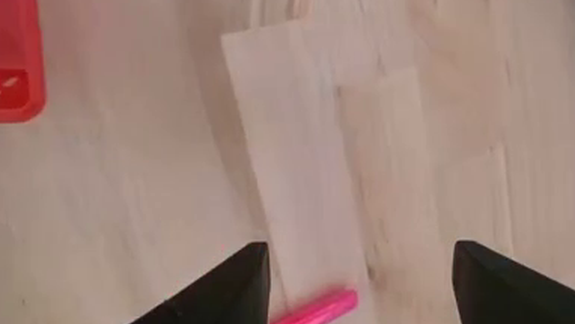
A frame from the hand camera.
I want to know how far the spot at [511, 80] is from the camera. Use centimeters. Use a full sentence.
The distance between the lens and the spot at [511, 80] is 25.6 centimeters.

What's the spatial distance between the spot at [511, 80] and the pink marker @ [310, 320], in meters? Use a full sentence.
A straight line from the spot at [511, 80] to the pink marker @ [310, 320] would be 0.167 meters long.

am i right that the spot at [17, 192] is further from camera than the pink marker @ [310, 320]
no

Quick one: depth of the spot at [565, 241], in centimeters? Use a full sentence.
The spot at [565, 241] sits 28.9 centimeters from the camera.

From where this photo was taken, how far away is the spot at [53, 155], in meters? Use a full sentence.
Relative to the camera, the spot at [53, 155] sits at a depth of 0.213 meters.

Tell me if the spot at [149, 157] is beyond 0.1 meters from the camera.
yes

